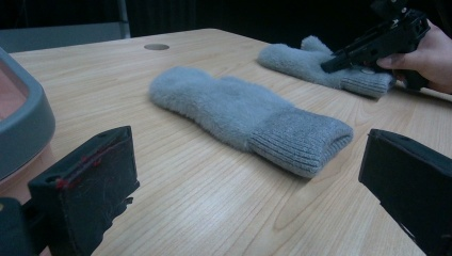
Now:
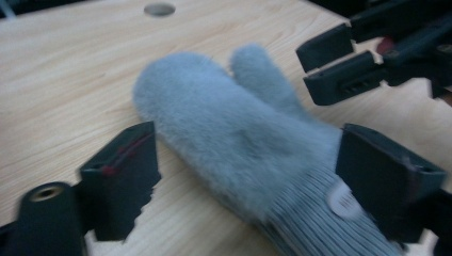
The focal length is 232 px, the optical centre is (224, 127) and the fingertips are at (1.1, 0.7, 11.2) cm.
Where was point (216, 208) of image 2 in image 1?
[220, 145]
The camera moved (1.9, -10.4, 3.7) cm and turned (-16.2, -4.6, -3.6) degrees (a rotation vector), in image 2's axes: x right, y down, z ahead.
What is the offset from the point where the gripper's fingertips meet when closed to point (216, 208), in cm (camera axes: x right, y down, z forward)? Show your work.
In image 1: (220, 145)
Lens distortion: small
With the camera's turn undone = (220, 145) rotated by (16.2, 4.6, 3.6) degrees = (240, 79)
Shift in y = 79 − 208 = -129 px
Pixels from centre = 79 − 127 = -48 px
Depth = (focal length × move down − pixels from centre × move ahead) ÷ shift = (232 × (-10.4) − (-48) × 3.7) ÷ (-129) = (-2412.8 − (-177.6)) ÷ (-129) = -2235.2 ÷ (-129) = 17.3 cm
Right of the camera = (x − centre x) × depth ÷ focal length = (216 − 224) × 17.3 ÷ 232 = -0.6 cm
Down from the camera = (y − centre y) × depth ÷ focal length = (208 − 127) × 17.3 ÷ 232 = 6.0 cm
From the fingertips = (right, down, depth) − fingertips = (-0.6, 6.0, 17.3) − (1.1, 0.7, 11.2) = (-1.7, 5.3, 6.1) cm
If I closed now, would that point be between the fingertips? no
